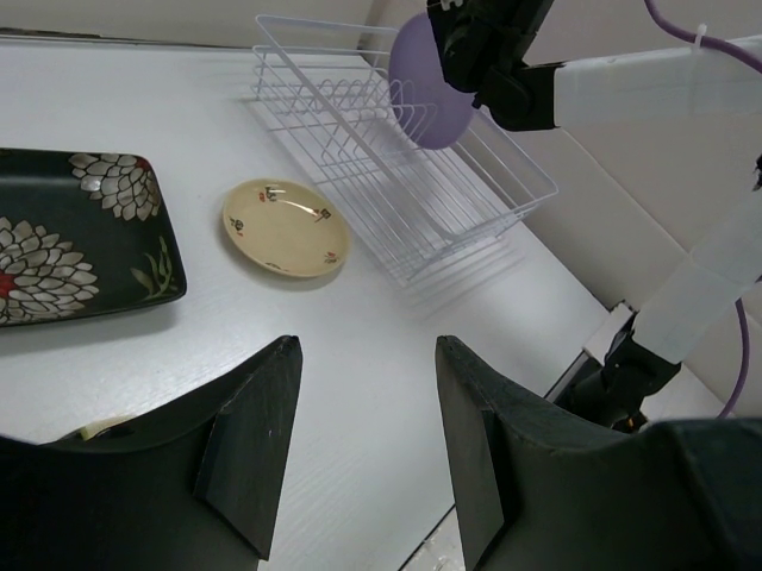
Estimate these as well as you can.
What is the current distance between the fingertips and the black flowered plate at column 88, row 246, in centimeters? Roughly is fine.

38

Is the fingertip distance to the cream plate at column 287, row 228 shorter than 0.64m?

yes

